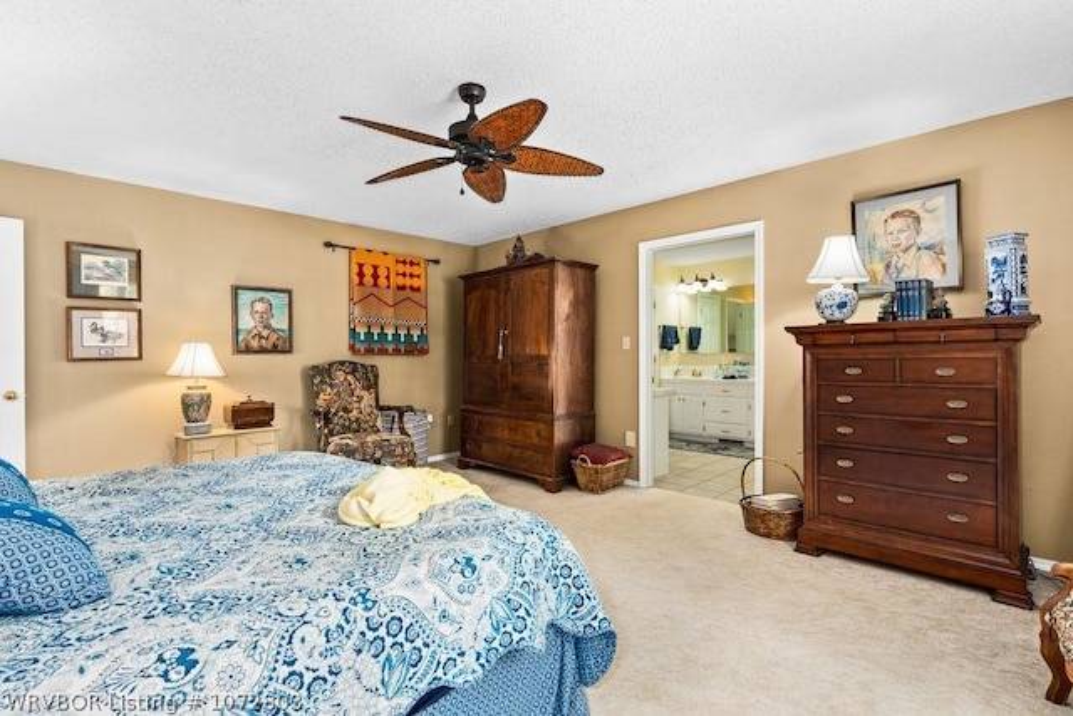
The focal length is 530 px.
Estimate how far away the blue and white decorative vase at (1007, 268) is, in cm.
247.1
